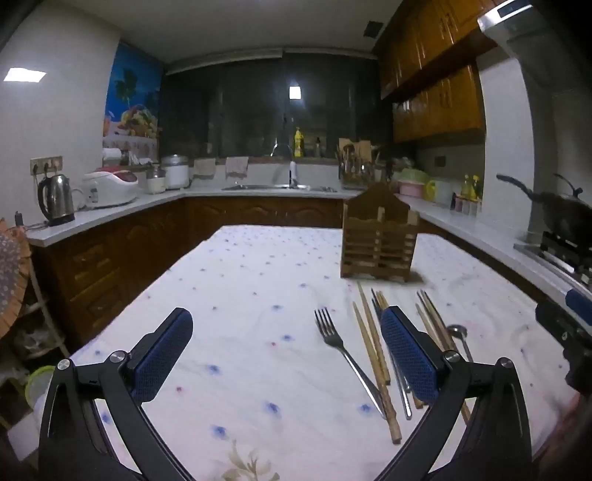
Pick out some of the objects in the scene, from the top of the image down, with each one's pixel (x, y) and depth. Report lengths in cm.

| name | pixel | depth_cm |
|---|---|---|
| yellow bottle | [299, 137] | 181.9 |
| pink towel | [238, 165] | 193.6 |
| white rice cooker | [175, 167] | 166.3 |
| white rice cooker | [105, 186] | 89.3 |
| yellow bottle | [466, 187] | 105.7 |
| yellow bottle | [476, 193] | 98.0 |
| wooden utensil holder | [380, 230] | 39.0 |
| wooden chopstick | [383, 303] | 33.5 |
| silver fork | [326, 326] | 28.6 |
| metal spoon | [459, 331] | 24.0 |
| wooden chopstick | [375, 337] | 26.2 |
| wooden chopstick | [446, 340] | 23.1 |
| wooden chopstick | [390, 414] | 15.0 |

